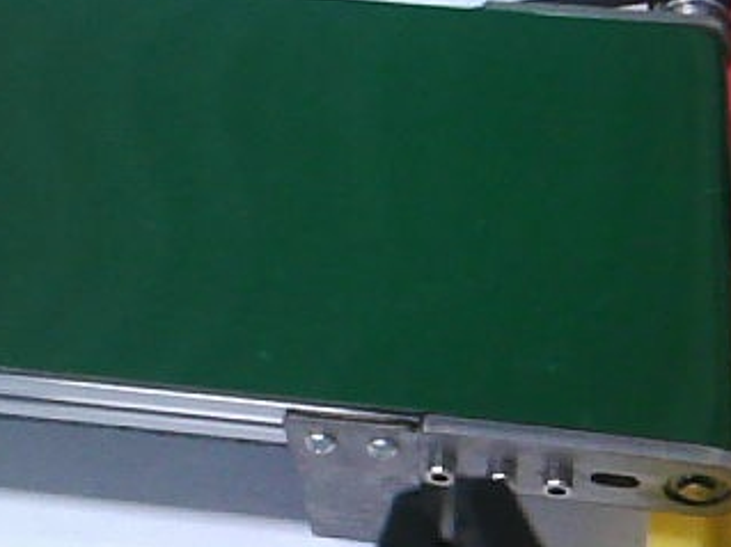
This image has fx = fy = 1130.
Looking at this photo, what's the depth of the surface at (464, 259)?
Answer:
0.302 meters
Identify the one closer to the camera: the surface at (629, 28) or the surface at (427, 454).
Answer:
the surface at (427, 454)
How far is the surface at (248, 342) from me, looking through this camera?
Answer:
0.291 meters
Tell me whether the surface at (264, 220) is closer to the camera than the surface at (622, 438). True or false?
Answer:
false
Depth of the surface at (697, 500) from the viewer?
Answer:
0.273 meters
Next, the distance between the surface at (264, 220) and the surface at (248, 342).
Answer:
0.040 meters
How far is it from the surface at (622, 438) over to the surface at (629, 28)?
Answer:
0.145 meters
